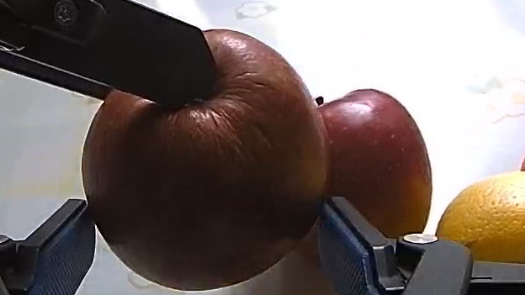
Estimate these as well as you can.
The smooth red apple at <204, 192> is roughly 5.4 cm across.
